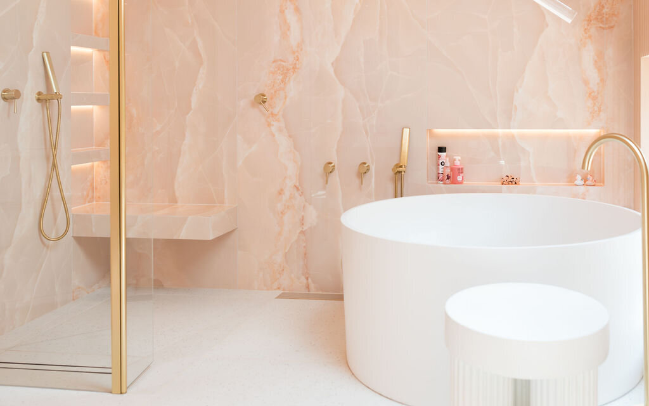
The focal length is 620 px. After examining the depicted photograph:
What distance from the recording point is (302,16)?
3.95 m

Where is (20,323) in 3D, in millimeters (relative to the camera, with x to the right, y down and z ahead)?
(-1222, 483, 2502)

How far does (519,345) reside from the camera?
4.59ft

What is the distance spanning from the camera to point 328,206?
4039 mm

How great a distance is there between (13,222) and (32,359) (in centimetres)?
58

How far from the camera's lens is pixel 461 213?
12.2 feet

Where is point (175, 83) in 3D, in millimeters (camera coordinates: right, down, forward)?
(-972, -781, 4070)

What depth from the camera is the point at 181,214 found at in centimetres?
370

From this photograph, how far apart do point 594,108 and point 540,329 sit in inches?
108

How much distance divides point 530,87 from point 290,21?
5.08 ft

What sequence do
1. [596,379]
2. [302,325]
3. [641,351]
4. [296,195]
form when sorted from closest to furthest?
[596,379] → [641,351] → [302,325] → [296,195]

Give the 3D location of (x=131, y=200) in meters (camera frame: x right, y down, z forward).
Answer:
(-0.79, -0.01, 2.56)

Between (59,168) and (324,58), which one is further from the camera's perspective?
(324,58)

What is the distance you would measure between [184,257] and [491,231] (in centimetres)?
198

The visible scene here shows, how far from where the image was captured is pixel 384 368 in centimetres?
244

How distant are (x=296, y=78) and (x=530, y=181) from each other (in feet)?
5.32

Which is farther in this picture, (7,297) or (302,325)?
(302,325)

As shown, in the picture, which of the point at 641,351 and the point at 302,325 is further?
the point at 302,325

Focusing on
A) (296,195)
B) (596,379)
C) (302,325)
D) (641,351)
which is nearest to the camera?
(596,379)

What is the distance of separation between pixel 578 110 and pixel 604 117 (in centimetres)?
16

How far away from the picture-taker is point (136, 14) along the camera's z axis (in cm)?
255

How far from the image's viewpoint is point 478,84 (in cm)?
386

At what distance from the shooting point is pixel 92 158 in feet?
8.23
